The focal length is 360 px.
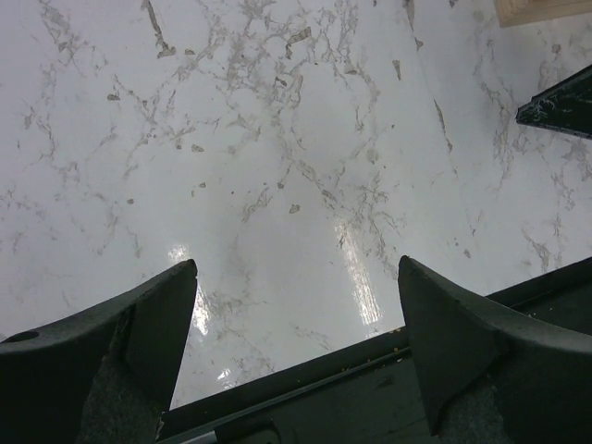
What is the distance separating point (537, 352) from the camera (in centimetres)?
6.2

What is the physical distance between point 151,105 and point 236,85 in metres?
0.079

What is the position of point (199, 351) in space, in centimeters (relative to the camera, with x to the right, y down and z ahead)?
(-9.1, 11.5, 32.2)

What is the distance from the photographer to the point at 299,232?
0.340 meters

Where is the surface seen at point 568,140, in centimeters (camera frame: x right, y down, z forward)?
(29.0, -9.0, 38.9)

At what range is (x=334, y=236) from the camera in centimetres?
34.5

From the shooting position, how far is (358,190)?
35.1 centimetres

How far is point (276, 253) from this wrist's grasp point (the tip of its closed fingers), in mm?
188

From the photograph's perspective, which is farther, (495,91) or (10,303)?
(495,91)

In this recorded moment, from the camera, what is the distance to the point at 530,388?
0.064 meters

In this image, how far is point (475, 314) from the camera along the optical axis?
0.292 ft

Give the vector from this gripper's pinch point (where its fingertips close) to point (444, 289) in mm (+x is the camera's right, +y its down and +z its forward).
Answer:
(44, 1, -42)

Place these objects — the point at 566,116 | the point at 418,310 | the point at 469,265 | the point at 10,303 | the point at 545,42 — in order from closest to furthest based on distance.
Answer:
the point at 418,310, the point at 566,116, the point at 10,303, the point at 469,265, the point at 545,42

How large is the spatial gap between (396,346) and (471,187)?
17.7 centimetres

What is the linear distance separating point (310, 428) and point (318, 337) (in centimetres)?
8.3

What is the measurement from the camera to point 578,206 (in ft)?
1.272

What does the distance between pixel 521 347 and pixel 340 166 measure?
0.293 metres

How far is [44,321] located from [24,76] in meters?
0.211

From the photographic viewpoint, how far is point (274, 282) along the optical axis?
1.099ft

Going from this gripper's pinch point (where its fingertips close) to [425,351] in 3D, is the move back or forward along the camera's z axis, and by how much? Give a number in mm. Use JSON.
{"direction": "back", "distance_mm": 33}

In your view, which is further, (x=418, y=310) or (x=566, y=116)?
(x=566, y=116)

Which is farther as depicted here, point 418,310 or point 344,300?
point 344,300

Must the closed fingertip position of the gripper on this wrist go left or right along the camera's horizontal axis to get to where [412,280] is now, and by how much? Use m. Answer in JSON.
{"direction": "right", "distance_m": 0.041}

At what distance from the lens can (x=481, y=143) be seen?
1.223 ft

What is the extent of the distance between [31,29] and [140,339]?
351mm

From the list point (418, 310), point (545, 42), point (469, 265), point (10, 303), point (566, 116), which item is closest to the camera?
point (418, 310)

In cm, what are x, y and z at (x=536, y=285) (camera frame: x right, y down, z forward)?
(24.6, 6.5, 37.7)
